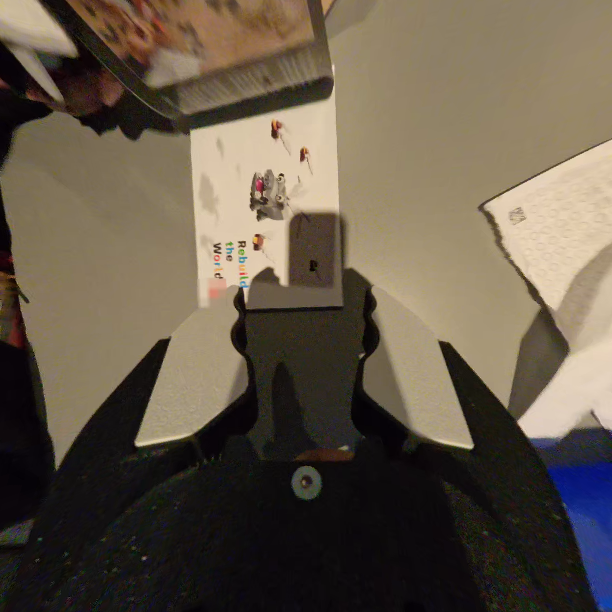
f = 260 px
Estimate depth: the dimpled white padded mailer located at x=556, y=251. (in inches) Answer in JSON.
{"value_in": 7.4}
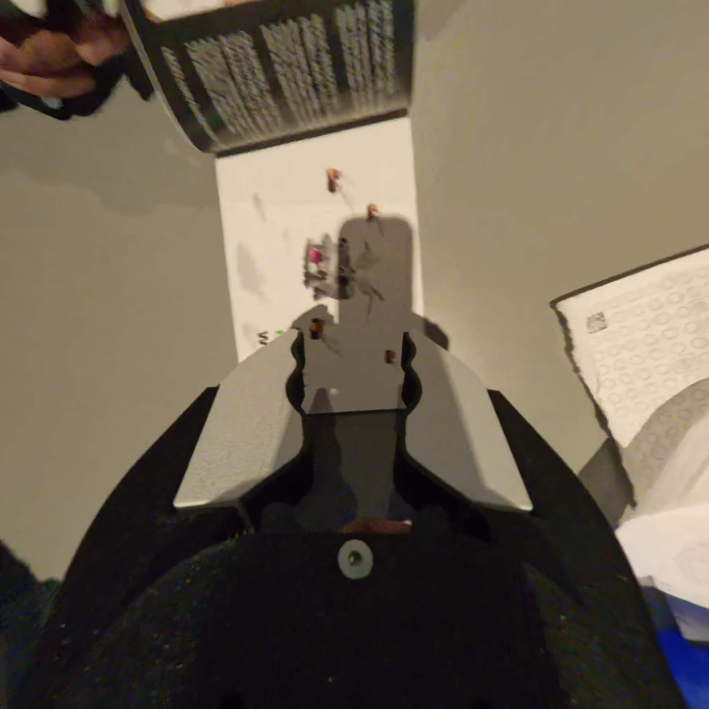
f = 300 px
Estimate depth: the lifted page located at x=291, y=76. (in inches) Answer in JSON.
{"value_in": 5.5}
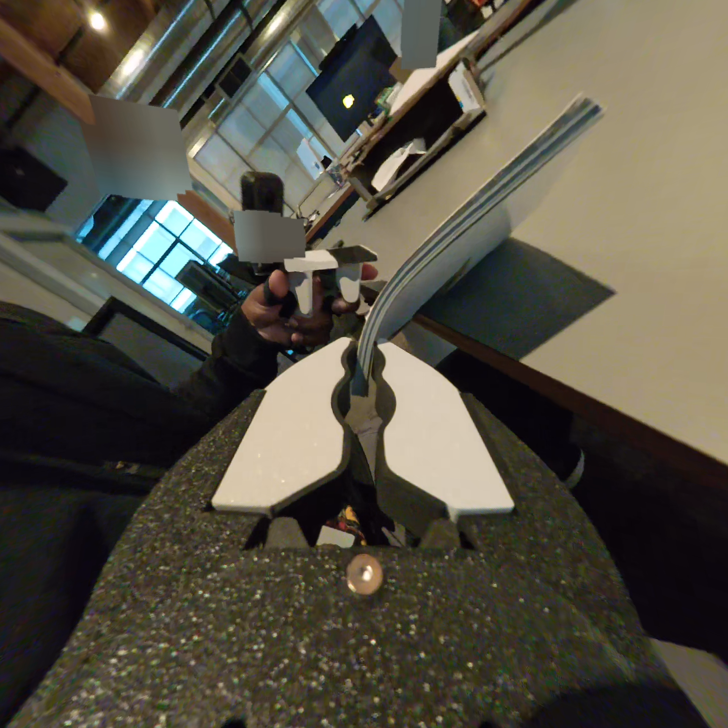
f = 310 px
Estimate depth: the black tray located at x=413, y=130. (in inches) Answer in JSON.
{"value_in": 23.0}
